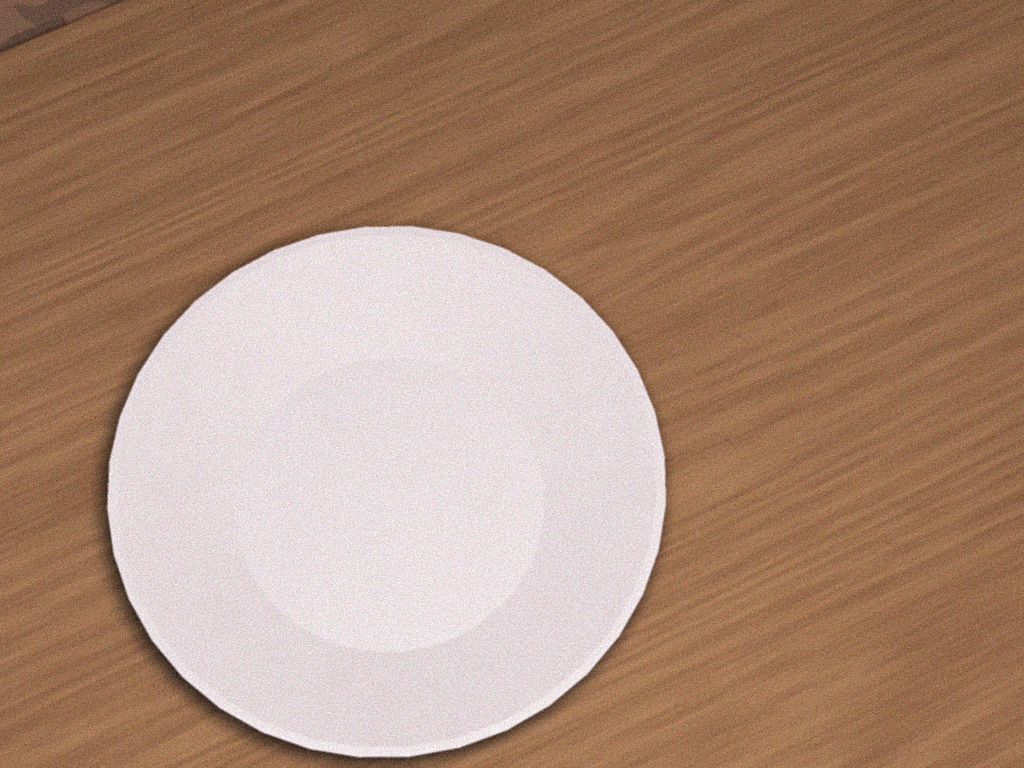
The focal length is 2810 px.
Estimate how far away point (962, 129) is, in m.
0.96
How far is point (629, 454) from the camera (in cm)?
89.6
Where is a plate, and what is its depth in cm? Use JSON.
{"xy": [386, 491], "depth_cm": 90.8}
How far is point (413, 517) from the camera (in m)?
0.91
